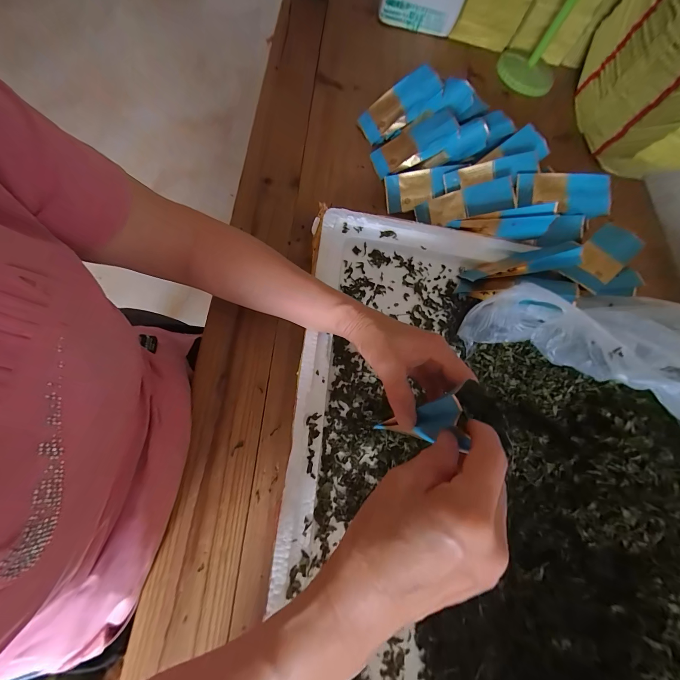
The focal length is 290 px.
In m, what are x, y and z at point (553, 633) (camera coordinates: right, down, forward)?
(0.191, 0.263, 0.264)

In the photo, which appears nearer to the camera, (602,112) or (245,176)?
(245,176)

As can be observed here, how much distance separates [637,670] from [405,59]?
0.938m

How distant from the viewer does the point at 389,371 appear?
0.823 feet

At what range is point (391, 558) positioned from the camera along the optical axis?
14.4 centimetres

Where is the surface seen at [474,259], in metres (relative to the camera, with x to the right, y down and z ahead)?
(0.181, -0.109, 0.398)

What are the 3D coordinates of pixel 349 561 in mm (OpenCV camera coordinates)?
(5, 111, 148)

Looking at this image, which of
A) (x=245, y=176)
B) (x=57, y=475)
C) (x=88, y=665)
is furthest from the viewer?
(x=245, y=176)

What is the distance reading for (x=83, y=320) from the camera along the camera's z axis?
0.188m

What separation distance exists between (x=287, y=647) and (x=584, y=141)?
88.7 cm

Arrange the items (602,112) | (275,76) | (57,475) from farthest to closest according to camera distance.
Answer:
1. (602,112)
2. (275,76)
3. (57,475)

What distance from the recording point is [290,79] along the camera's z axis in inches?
18.96

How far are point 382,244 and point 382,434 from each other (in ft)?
0.781

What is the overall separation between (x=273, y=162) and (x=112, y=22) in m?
1.550

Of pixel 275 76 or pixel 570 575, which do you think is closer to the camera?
pixel 570 575

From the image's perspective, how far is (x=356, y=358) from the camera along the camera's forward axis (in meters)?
0.350

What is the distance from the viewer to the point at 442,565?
0.457 feet

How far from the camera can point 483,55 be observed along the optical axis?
0.610 metres

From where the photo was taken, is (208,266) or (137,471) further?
(208,266)

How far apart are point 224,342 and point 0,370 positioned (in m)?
0.209

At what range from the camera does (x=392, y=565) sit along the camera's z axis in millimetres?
143

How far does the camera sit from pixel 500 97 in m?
0.593

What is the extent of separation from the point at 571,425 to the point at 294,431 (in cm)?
29.9
